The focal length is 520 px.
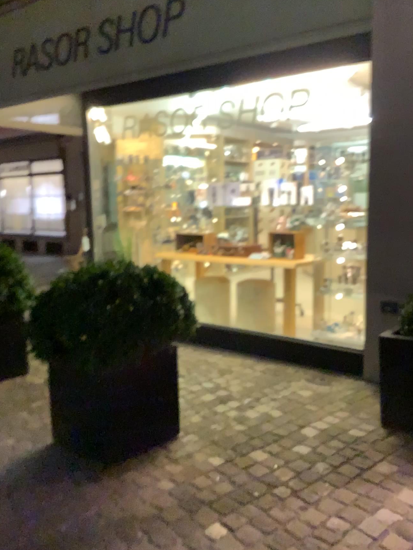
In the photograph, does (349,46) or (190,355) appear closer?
(349,46)

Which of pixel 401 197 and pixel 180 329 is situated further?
pixel 401 197

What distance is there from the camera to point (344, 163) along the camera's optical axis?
4.51 m

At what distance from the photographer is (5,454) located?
2.74m

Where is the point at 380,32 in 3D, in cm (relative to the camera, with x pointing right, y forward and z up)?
(112, 324, 156)

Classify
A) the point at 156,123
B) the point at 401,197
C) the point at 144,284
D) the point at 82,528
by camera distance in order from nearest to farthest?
the point at 82,528
the point at 144,284
the point at 401,197
the point at 156,123

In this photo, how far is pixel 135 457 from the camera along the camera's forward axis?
2613mm

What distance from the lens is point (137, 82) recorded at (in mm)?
4676

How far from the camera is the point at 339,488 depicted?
227 centimetres

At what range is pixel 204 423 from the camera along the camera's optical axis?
2993mm

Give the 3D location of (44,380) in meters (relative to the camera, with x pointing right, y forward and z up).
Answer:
(-1.19, 3.82, -0.77)

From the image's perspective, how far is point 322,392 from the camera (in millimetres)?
3357

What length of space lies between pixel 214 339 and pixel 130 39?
2.85m

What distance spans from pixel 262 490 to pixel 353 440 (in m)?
0.67

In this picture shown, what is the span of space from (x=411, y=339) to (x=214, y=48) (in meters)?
2.74

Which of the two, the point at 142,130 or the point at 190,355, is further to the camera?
the point at 142,130

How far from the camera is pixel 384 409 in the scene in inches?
112

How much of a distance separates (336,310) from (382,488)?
8.34ft

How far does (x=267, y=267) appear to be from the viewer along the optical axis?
479cm

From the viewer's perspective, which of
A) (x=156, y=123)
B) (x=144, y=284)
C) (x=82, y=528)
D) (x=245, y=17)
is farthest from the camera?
(x=156, y=123)

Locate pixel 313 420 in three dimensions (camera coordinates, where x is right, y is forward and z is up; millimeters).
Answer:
(603, 2943, -826)

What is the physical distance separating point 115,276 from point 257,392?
143 cm

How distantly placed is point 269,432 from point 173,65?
123 inches
